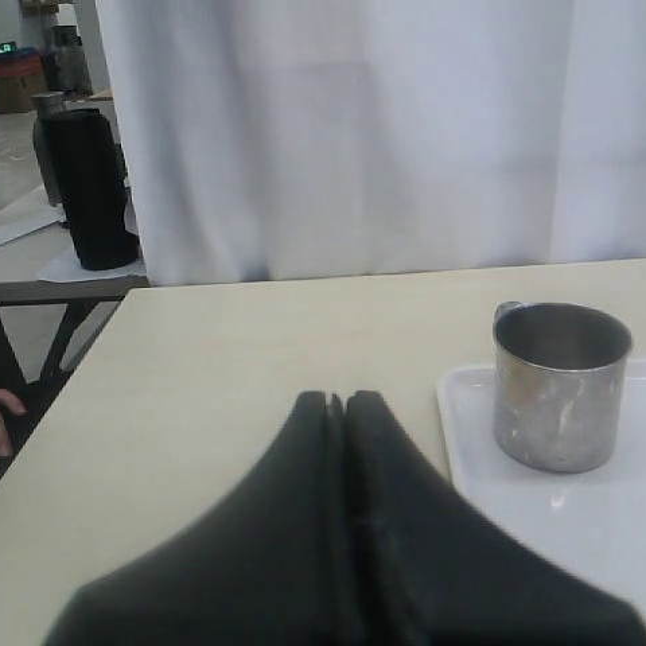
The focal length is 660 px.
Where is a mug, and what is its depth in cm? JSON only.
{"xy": [561, 353], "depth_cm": 46.8}
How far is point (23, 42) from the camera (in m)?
4.528
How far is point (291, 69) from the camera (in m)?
0.631
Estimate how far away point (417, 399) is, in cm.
52.0
